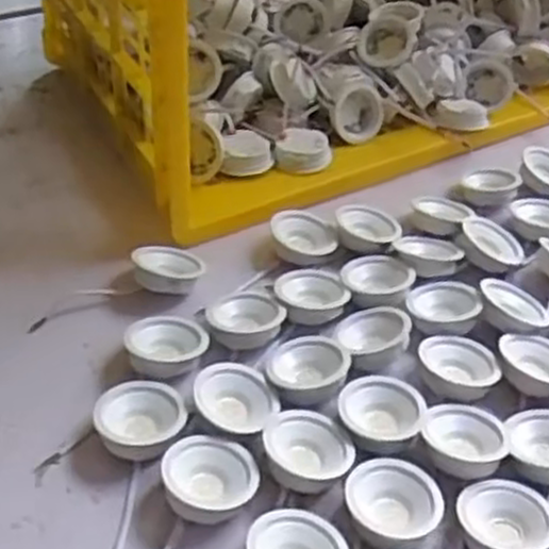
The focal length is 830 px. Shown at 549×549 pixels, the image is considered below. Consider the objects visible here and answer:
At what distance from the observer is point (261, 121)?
1016mm

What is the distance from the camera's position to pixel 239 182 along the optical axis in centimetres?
94.1

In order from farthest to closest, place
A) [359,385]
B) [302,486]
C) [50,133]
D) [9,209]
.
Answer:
[50,133] > [9,209] > [359,385] > [302,486]

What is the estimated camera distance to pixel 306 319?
80.1 cm

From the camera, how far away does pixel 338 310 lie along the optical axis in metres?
0.81

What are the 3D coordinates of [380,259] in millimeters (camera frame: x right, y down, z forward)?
(111, -18, 871)

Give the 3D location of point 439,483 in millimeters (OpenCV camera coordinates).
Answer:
(132, 162, 690)

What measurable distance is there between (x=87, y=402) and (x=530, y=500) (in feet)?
1.21

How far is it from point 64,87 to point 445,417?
707 mm

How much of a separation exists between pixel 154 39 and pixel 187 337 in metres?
0.29

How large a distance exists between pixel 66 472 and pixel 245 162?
1.297 ft

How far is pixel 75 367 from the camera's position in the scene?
77.5cm

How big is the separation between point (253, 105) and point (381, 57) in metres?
0.18

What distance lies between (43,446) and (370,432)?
26.7 centimetres

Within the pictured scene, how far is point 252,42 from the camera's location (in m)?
1.00

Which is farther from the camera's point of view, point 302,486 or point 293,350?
point 293,350

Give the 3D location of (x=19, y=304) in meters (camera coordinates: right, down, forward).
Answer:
(-0.243, 0.025, 0.820)

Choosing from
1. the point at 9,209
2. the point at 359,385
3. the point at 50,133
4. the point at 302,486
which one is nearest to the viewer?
the point at 302,486

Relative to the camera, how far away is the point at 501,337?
2.572ft

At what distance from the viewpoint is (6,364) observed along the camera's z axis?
773 mm

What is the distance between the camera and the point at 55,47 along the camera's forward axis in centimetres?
110.3

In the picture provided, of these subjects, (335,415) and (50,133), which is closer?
(335,415)

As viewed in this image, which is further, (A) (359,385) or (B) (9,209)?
(B) (9,209)
